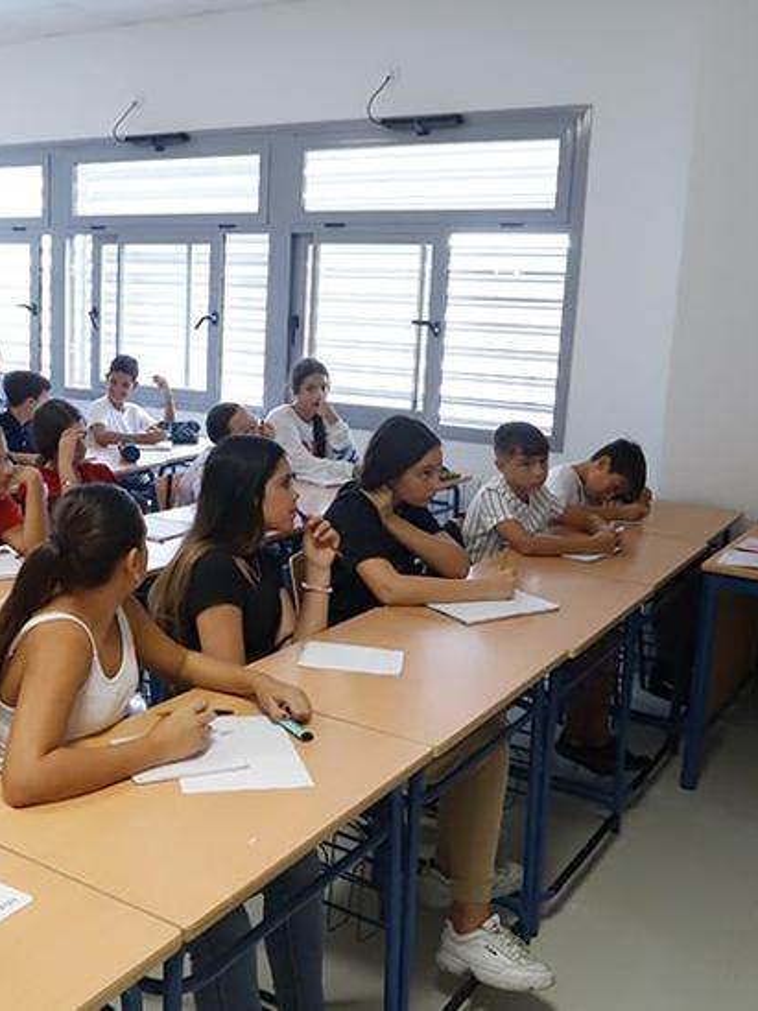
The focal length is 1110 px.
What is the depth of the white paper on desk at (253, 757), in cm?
192.0
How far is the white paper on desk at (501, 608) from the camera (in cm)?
297.7
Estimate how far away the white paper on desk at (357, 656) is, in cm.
251.6
